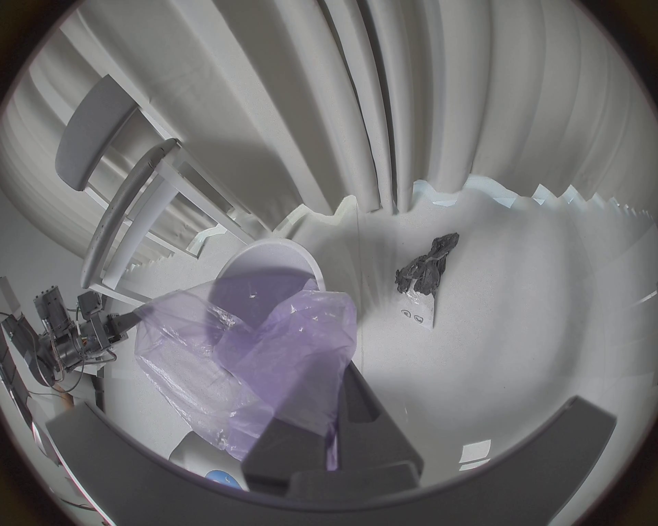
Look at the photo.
**Question:** What is the distance between the camera and point column 392, row 177?
**Answer:** 36.4 centimetres

**Question:** How far off is point column 410, row 214 from whoever took this picture?
**Answer:** 48.5 centimetres

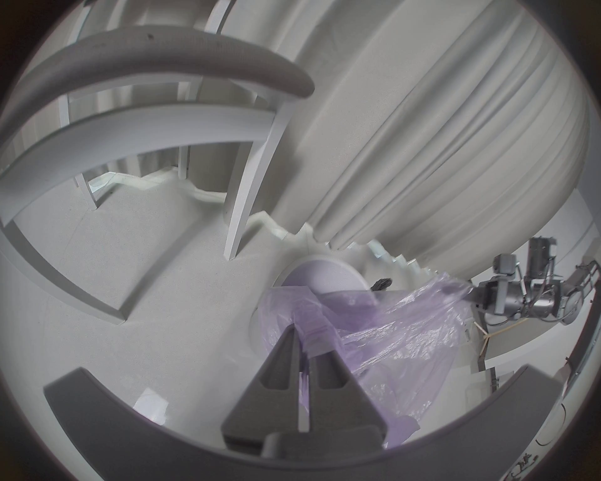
**Question:** What is the distance between the camera and point column 260, row 159?
**Answer:** 21.5 centimetres

**Question:** How far off is point column 197, row 311 from whoever took this picture?
**Answer:** 33.5 centimetres

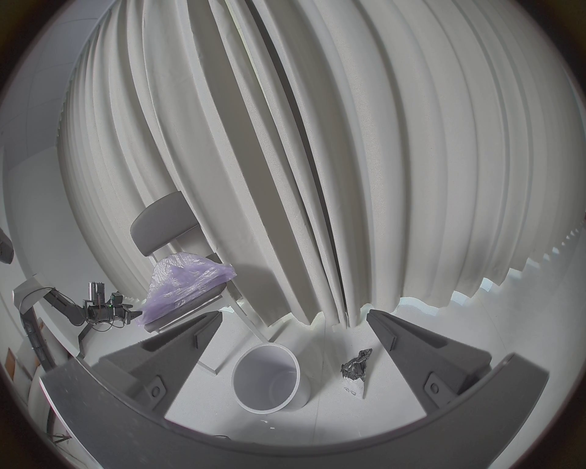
**Question:** What is the distance between the camera and point column 324, row 143?
**Answer:** 32.5 centimetres

**Question:** How far off is point column 315, row 161 from whoever took this picture?
**Answer:** 33.9 centimetres

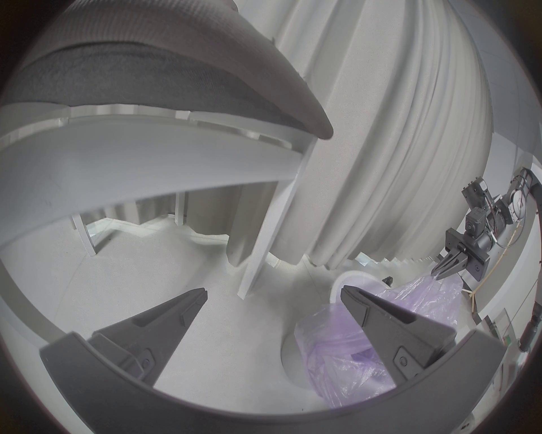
**Question:** What is the distance between the camera and point column 296, row 160?
**Answer:** 18.5 centimetres

**Question:** How far off is point column 386, row 194 from whoever took this picture?
**Answer:** 42.2 centimetres

